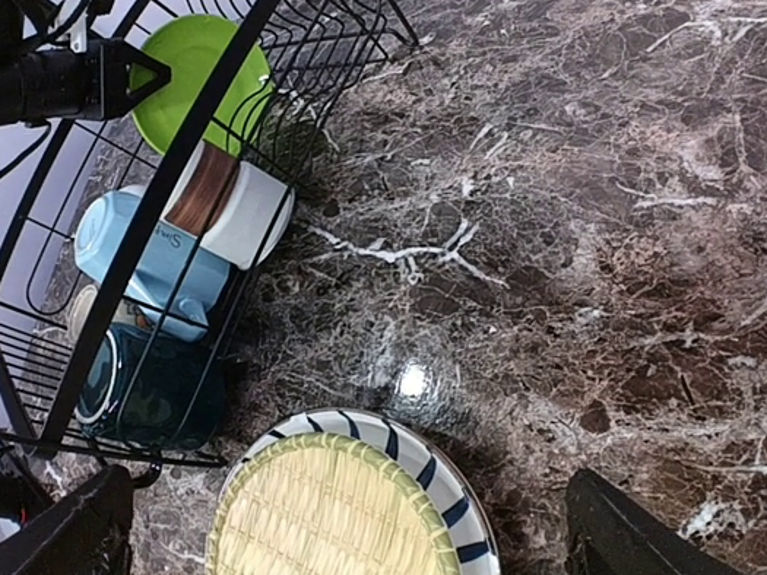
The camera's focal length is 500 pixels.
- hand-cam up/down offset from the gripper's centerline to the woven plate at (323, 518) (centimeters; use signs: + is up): -16
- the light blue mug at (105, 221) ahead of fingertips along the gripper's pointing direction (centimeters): 24
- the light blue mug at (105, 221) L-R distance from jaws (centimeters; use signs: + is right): -17
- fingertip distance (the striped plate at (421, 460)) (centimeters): 16
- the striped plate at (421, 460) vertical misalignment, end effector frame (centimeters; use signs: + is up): -11
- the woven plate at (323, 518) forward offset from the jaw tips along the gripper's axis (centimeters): 10
